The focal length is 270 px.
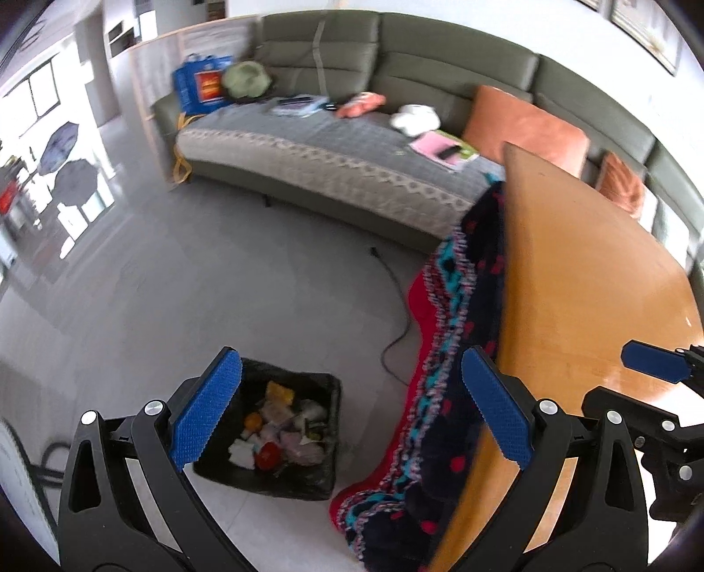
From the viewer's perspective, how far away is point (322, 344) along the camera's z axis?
0.897 metres

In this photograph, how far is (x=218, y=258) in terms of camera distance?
1.073 m

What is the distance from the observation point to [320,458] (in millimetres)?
629

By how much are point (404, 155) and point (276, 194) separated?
53.8 centimetres

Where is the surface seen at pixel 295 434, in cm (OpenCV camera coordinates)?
(-16.5, 43.2, 67.1)

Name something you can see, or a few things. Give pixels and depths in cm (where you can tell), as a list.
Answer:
- draped blanket [453,352]: 47.3 cm
- trash bin [282,436]: 66.7 cm
- sofa [335,176]: 83.4 cm
- grey floor [185,282]: 99.1 cm
- cable [408,317]

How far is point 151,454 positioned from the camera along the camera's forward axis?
1.73 inches

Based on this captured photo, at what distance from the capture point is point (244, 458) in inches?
23.69

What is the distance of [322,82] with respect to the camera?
42.73 inches

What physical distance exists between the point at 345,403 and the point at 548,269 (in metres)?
0.704

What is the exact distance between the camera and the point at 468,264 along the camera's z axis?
566mm

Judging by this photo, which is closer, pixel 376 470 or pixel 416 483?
pixel 416 483

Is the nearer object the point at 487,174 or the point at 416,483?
the point at 416,483

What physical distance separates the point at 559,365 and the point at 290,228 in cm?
114.9

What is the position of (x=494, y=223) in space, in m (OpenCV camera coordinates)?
(0.272, -0.114, 0.473)

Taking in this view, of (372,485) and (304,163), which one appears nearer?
(372,485)

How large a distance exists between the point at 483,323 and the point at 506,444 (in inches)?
13.71

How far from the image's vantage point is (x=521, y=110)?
775mm
